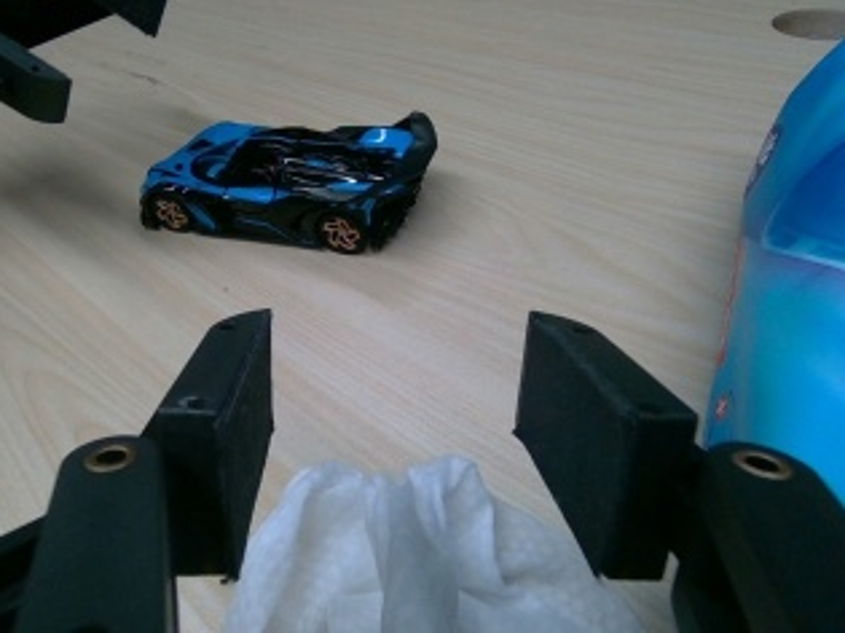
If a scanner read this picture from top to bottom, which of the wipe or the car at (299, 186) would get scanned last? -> the wipe
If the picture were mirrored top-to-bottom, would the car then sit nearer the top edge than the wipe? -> no
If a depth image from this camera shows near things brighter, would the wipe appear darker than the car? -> no
